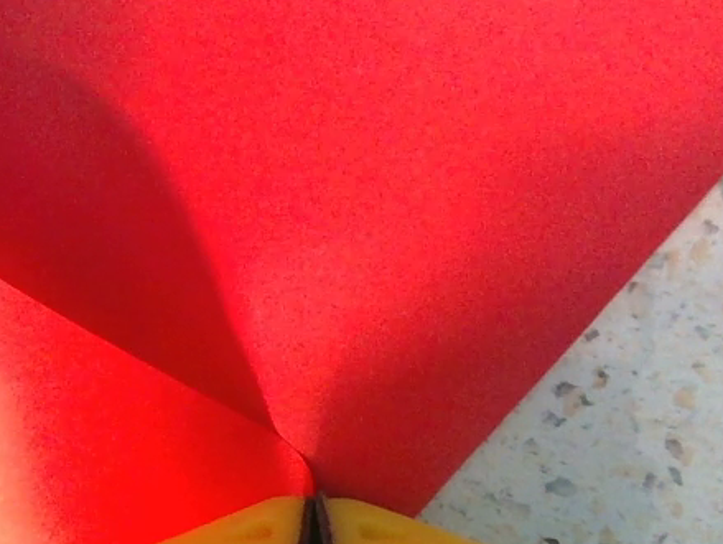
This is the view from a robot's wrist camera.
Query: I want to know how far the surface at (27, 254) is from the surface at (491, 75).
Result: 7.0 centimeters
Query: Find the depth of the surface at (491, 75).
Result: 8.3 centimeters
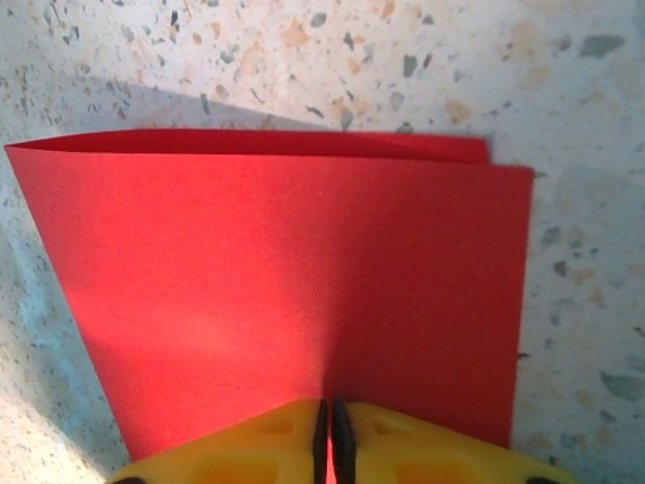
Query: I want to know how far the surface at (262, 163) is from the surface at (174, 366).
Result: 5.7 centimeters
Query: Find the depth of the surface at (402, 104).
Result: 6.6 centimeters
